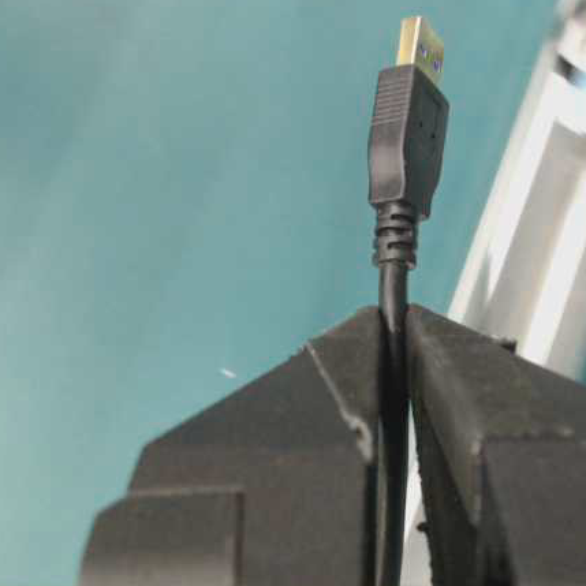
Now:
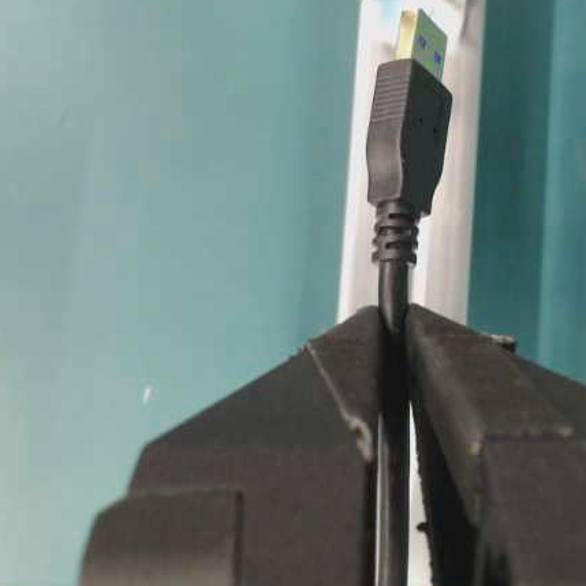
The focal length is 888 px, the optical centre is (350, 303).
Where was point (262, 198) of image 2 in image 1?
hidden
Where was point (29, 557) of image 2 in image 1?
[66, 503]
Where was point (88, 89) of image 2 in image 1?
[254, 74]
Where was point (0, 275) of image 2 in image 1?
[118, 220]
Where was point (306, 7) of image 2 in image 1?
[475, 69]
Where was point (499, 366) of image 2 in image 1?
on the gripper
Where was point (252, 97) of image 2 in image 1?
hidden
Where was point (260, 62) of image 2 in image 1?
hidden
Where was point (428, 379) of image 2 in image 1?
on the gripper
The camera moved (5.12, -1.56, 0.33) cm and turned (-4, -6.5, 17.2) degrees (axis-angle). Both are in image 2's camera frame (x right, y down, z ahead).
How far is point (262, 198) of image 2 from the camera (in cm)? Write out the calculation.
In image 1: hidden, so can't triangulate
Depth by eye ≈ 23.4 cm
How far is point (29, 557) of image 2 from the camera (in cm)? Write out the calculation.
In image 1: (66, 503)
Lens distortion: small
Without the rotation = (66, 503) rotated by (4, 6.5, -17.2) degrees = (235, 492)
Shift in x = 235 − 29 = 206 px
Pixels from centre = 235 − 350 = -115 px
Depth = (focal length × move right − pixels from centre × move ahead) / shift = (888 × 5.12 − (-115) × 0.33) / 206 = (4546.56 − (-37.95)) / 206 = 4584.51 / 206 = 22.3 cm
